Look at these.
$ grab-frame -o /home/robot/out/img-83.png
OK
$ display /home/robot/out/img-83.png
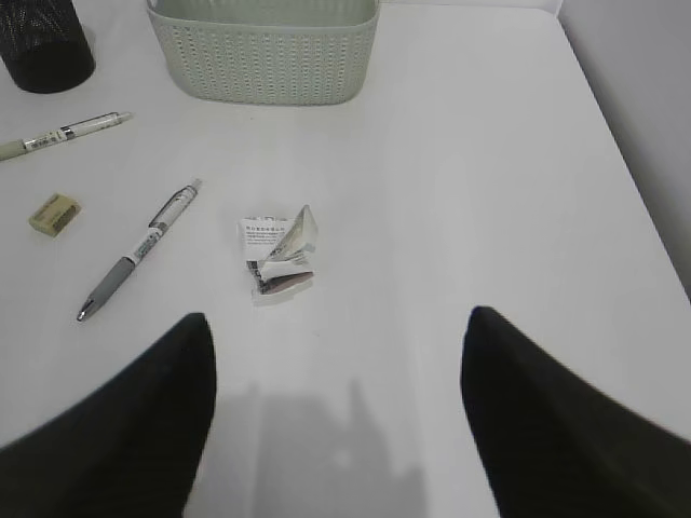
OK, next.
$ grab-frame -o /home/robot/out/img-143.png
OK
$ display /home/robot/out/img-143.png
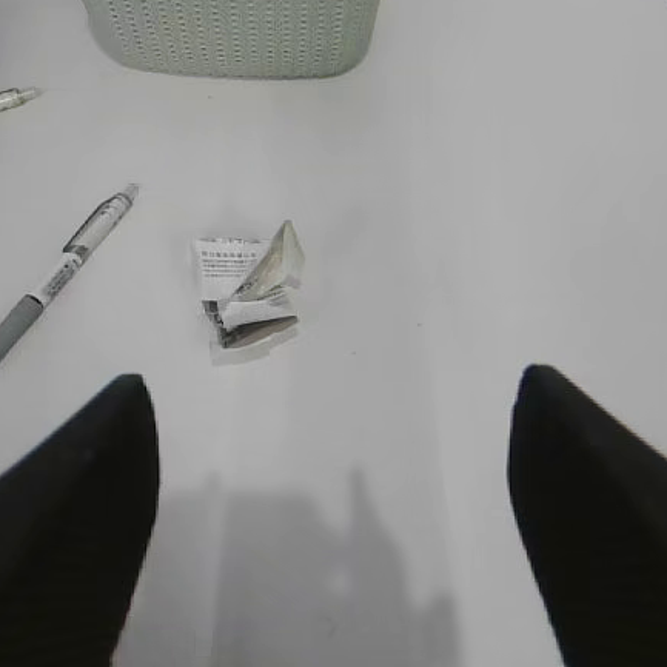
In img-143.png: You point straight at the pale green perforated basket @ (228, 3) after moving 6 centimeters to the left and 3 centimeters up.
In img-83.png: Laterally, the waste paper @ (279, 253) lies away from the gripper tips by 4 centimeters to the left.
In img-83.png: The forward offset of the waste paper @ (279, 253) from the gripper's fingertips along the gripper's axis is 26 centimeters.
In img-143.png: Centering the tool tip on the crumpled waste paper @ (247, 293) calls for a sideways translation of 4 centimeters to the left.
